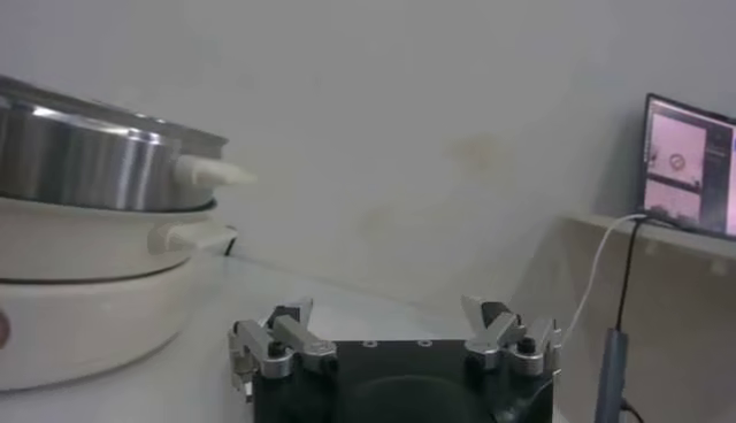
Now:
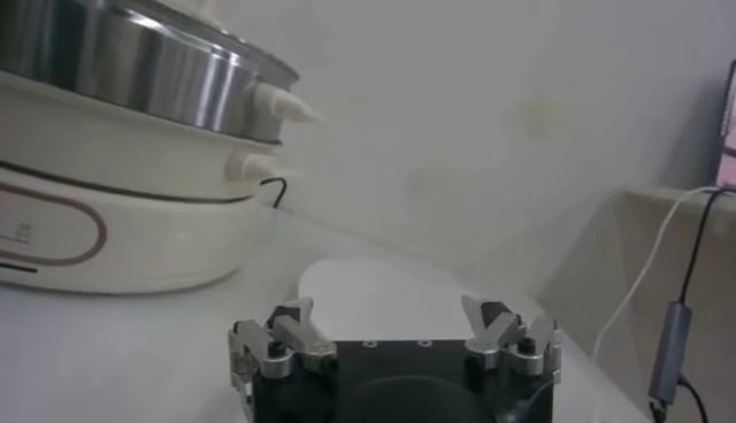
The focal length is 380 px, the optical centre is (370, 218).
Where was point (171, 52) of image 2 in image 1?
[83, 141]
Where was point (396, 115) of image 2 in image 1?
[343, 157]
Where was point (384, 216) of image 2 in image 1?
[338, 257]
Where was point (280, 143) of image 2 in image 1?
[213, 204]
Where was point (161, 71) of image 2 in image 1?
[71, 160]
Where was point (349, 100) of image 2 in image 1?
[296, 145]
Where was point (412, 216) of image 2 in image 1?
[366, 255]
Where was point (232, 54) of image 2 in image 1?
[151, 134]
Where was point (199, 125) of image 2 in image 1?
[118, 207]
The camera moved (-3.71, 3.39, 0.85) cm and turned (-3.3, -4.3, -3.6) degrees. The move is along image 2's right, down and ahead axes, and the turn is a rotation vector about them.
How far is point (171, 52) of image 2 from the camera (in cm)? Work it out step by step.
In image 1: (83, 141)
Lens distortion: small
With the camera's turn undone = (83, 141) rotated by (3.3, 4.3, 3.6) degrees = (128, 106)
Shift in y = 106 - 52 = 54 px
Pixels from centre = 106 - 218 = -112 px
Depth = (focal length × move down - pixels from centre × move ahead) / shift = (380 × 3.39 - (-112) × 0.85) / 54 = (1288.2 - (-95.2)) / 54 = 1383.4 / 54 = 25.6 cm
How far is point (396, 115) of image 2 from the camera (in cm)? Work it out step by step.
In image 1: (343, 157)
Lens distortion: small
With the camera's turn undone = (343, 157) rotated by (3.3, 4.3, 3.6) degrees = (376, 134)
Shift in x = 376 - 396 = -20 px
Pixels from centre = 376 - 370 = 6 px
Depth = (focal length × move right - pixels from centre × move ahead) / shift = (380 × (-3.71) - 6 × 0.85) / (-20) = (-1409.8 - 5.1) / (-20) = -1414.9 / (-20) = 70.7 cm
